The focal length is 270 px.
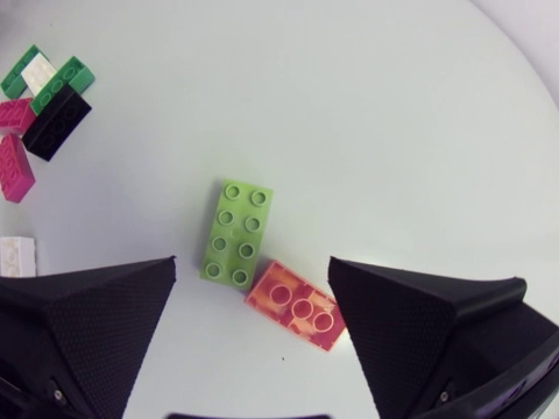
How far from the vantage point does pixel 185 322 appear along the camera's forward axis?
160 mm

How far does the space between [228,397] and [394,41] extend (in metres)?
0.354

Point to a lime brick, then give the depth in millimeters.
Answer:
(236, 233), 154 millimeters

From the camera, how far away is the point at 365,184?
18.8 cm

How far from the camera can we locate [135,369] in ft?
0.238

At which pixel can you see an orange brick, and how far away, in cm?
(298, 304), 15.2 cm

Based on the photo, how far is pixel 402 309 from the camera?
0.215 ft

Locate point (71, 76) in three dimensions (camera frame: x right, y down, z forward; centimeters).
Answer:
(-17.8, -11.5, 15.5)

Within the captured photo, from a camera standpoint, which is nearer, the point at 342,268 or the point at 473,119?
the point at 342,268

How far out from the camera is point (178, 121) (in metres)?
0.180

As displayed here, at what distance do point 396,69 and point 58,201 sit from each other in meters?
0.323

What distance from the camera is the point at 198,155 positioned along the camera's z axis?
0.178 metres

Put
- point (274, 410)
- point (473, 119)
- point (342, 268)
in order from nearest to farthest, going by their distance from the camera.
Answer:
point (342, 268) < point (274, 410) < point (473, 119)

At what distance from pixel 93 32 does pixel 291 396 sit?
15.40 inches

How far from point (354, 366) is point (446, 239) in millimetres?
125

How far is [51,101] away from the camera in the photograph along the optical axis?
14.1 centimetres

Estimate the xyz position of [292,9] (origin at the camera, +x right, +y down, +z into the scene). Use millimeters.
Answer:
(18, -199, 211)

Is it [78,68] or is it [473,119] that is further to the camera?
[473,119]

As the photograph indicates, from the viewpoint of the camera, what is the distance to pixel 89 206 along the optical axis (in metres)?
0.162
